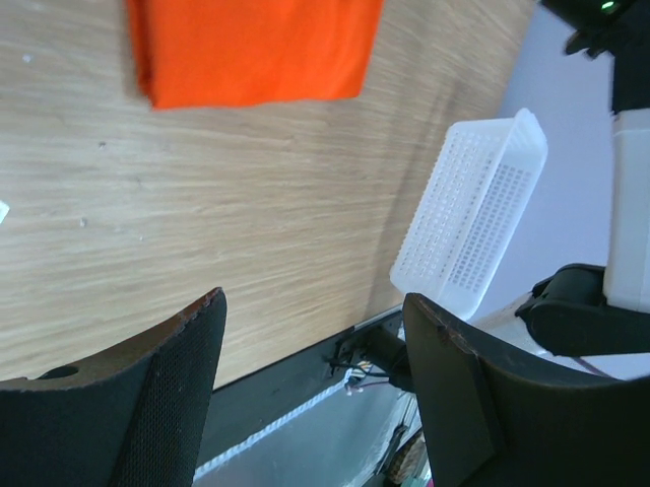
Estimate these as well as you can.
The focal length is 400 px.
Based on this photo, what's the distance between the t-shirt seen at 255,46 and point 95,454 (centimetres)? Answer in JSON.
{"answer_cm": 30.5}
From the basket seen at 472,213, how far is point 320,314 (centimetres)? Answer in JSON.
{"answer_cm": 25.1}
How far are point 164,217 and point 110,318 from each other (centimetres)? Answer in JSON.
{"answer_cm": 9.0}
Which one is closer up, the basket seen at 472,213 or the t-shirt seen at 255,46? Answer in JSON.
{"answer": "t-shirt"}
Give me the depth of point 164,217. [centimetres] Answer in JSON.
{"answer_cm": 31.4}
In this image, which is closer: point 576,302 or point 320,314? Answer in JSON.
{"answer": "point 576,302"}
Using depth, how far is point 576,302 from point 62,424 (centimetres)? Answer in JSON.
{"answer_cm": 43.3}
